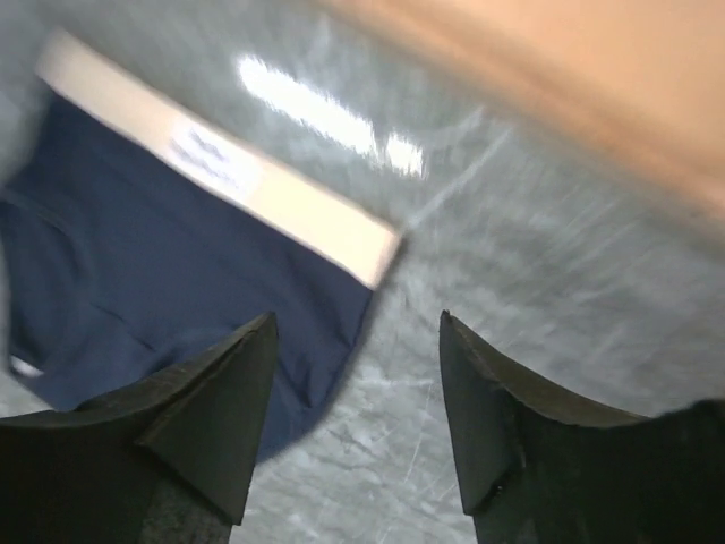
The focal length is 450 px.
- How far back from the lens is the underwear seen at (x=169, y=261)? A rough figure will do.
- That's 12in.
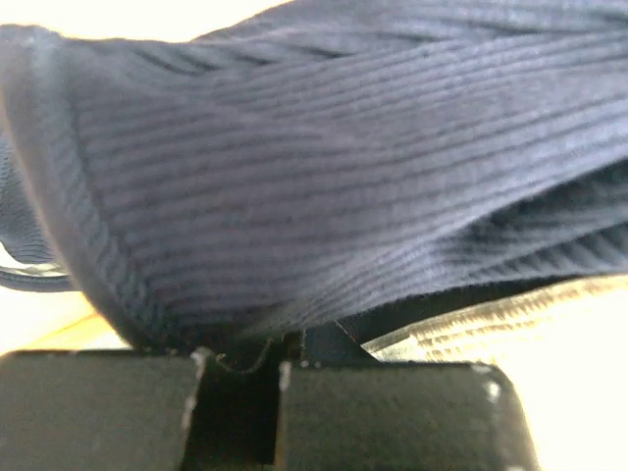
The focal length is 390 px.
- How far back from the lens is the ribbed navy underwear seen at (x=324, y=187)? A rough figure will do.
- That's 3in.
